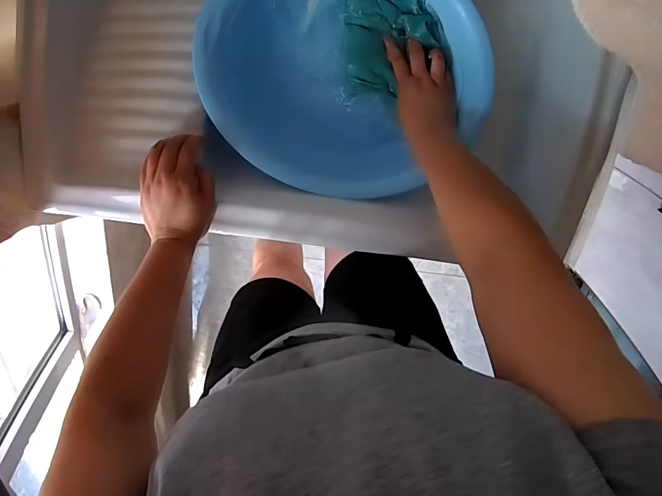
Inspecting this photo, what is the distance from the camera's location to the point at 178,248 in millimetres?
471

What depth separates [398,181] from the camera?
0.621 meters

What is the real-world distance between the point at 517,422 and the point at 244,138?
0.456 metres

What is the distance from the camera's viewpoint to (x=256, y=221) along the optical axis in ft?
1.747

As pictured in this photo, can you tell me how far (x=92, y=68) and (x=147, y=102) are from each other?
0.095m

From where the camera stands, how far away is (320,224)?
20.93 inches

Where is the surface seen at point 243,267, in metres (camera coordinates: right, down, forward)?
(-0.297, 0.065, 1.412)

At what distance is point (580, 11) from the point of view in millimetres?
211

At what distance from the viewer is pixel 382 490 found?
0.192 metres

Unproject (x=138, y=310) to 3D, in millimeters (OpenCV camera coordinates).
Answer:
(-194, 64, 394)

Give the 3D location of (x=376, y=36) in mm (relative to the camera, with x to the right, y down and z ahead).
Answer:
(72, -302, 552)

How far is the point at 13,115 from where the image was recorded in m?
0.410

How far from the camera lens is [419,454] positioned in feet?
0.681

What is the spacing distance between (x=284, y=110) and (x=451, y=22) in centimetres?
26.3

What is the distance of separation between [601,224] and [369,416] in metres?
1.414

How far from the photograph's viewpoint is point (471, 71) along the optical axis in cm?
51.3

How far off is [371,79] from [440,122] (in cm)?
13.0
